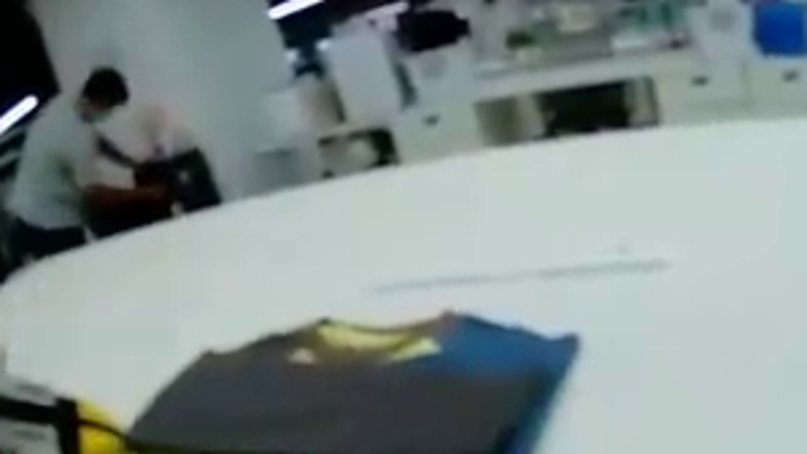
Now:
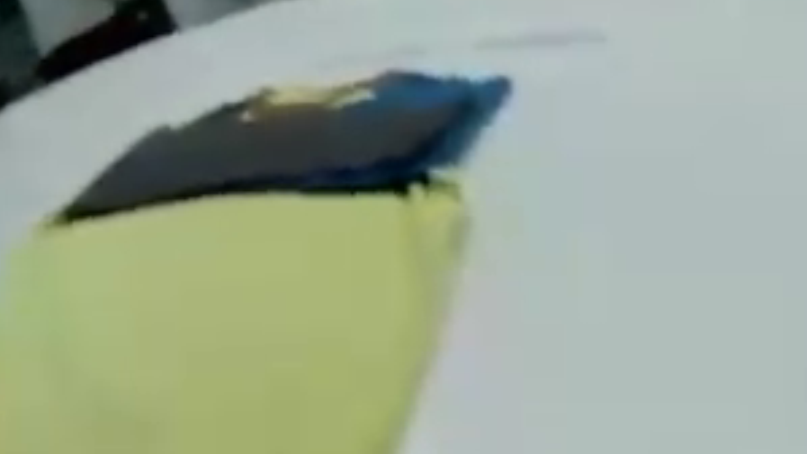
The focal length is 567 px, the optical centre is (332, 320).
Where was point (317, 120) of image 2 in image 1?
[380, 378]
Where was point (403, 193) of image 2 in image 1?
out of view
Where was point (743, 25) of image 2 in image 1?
[798, 230]
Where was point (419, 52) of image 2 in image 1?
[477, 281]
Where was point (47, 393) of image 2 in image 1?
out of view
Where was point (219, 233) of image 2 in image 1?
out of view
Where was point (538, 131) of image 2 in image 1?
[613, 414]
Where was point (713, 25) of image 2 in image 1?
[770, 235]
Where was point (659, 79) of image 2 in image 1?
[727, 328]
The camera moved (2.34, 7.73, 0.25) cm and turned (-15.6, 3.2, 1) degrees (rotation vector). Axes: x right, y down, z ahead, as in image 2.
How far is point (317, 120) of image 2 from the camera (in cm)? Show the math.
Same point in image 1: (380, 378)
Lens distortion: too large to triangulate
Depth by eye ≈ 39.2 cm
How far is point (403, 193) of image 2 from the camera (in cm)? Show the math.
Same point in image 1: out of view, so can't triangulate
Depth by eye ≈ 28.1 cm
